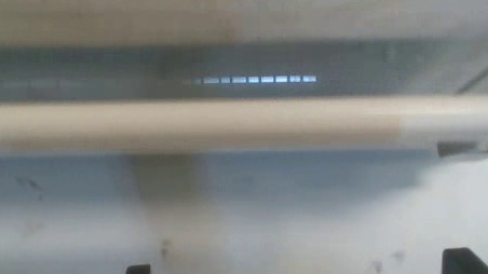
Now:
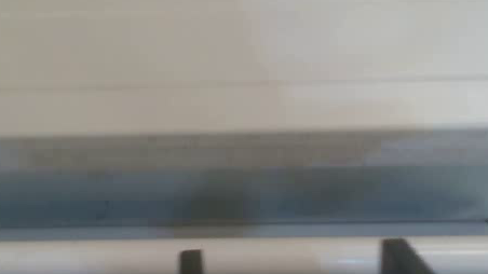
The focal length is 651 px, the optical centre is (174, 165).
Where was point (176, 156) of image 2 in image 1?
[74, 28]
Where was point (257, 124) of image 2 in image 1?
out of view
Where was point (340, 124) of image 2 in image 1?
out of view
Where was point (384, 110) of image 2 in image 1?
out of view
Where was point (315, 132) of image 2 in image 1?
out of view
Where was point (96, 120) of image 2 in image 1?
out of view
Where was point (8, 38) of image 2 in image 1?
out of view
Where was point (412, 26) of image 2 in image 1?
out of view
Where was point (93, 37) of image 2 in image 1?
out of view
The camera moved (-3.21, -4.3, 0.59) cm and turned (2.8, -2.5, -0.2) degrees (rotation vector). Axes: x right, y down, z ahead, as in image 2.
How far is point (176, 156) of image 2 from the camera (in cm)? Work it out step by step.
Match in image 1: (74, 28)
Lens distortion: small
Without the rotation = (74, 28) rotated by (-2.8, 2.5, 0.2) degrees = (104, 61)
Parallax in y = 61 - 156 = -95 px
Pixels from centre = 61 - 165 = -104 px
Depth = (focal length * move down - pixels from centre * move ahead) / parallax = (651 * (-4.3) - (-104) * 0.59) / (-95) = (-2799.3 - (-61.36)) / (-95) = -2737.94 / (-95) = 28.8 cm
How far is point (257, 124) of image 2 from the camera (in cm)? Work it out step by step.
Match in image 1: out of view, so can't triangulate
Depth ≈ 26.4 cm
